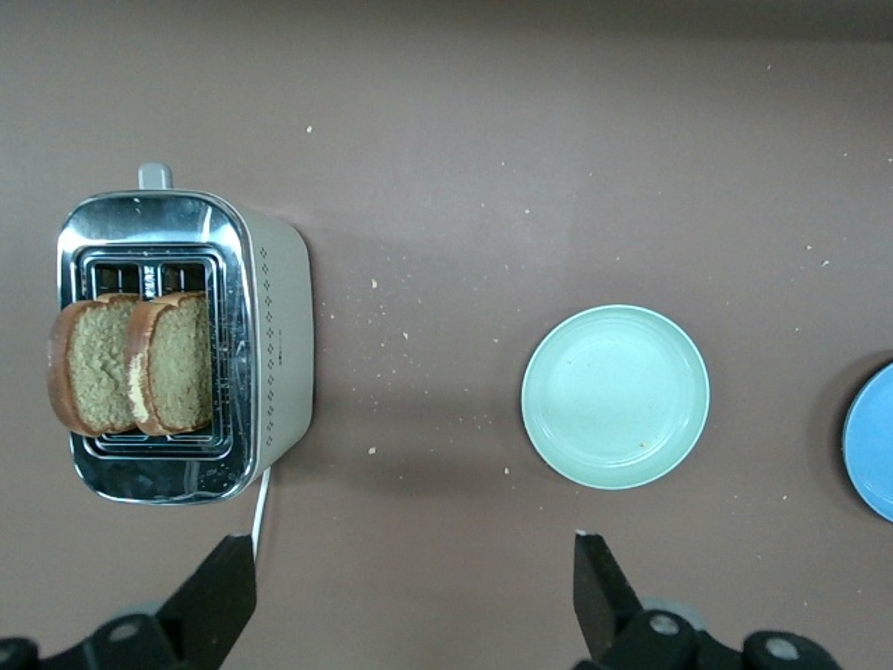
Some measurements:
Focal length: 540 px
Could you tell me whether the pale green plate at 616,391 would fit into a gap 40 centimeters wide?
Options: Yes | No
Yes
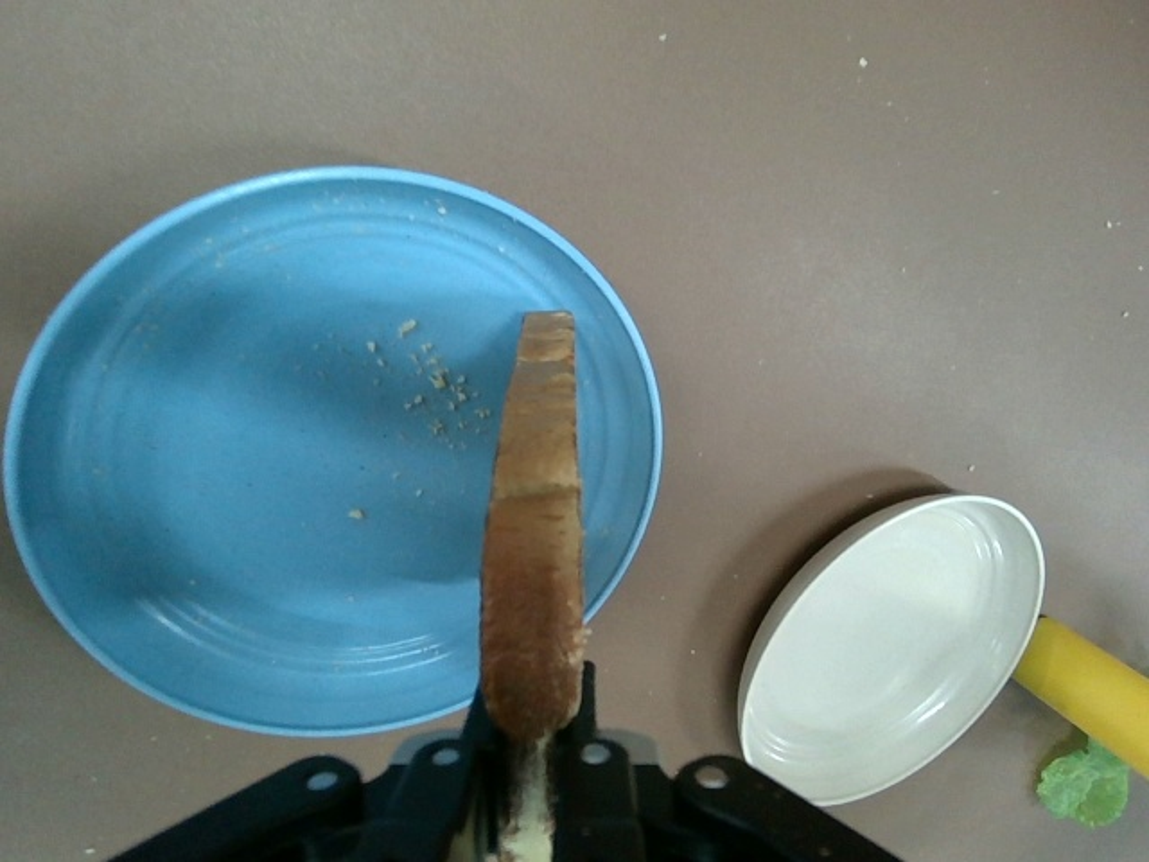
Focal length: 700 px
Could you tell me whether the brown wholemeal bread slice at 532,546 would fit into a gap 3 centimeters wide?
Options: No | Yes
Yes
